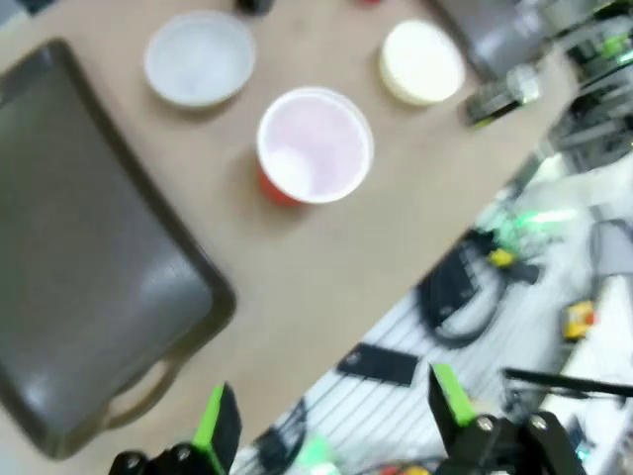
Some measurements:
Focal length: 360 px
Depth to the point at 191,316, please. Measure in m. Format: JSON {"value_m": 0.344}
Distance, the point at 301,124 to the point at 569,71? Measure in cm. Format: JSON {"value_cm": 72.8}
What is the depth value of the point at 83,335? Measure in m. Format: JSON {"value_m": 0.302}
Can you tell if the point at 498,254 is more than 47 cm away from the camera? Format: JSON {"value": true}
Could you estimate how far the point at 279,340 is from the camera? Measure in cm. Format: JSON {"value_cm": 37.5}
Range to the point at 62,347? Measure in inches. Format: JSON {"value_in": 11.5}
